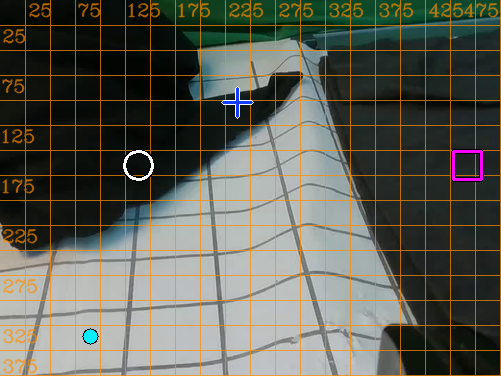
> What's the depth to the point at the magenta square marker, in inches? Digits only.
16.5
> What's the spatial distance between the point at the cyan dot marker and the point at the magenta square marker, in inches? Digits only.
10.2
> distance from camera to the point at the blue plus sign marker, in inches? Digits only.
19.6
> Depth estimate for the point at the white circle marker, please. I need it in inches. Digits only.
15.1
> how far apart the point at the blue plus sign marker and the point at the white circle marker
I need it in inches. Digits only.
5.4
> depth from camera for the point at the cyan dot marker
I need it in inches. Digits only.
12.1
